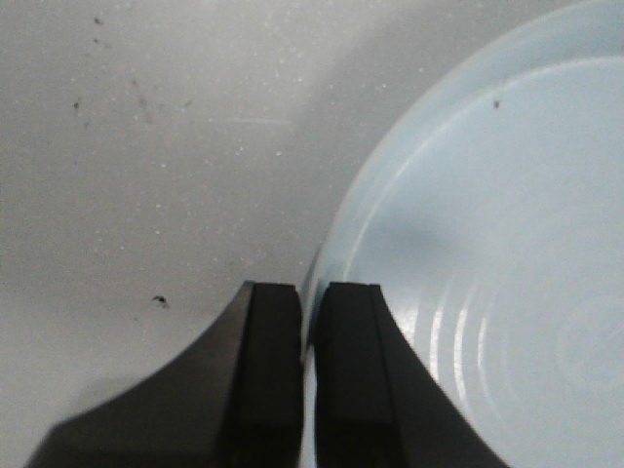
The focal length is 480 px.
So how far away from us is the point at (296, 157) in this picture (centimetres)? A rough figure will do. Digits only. 12
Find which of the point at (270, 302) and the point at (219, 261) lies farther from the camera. point at (219, 261)
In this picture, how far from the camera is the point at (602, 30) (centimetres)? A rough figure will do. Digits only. 13
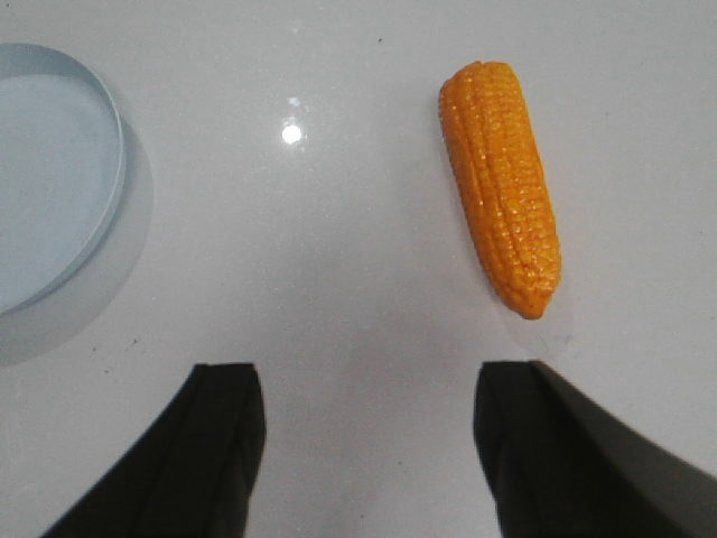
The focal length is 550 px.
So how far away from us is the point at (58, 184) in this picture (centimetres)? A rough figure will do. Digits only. 34
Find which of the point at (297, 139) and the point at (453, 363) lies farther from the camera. point at (297, 139)
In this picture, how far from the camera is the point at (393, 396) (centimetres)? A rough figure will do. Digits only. 28
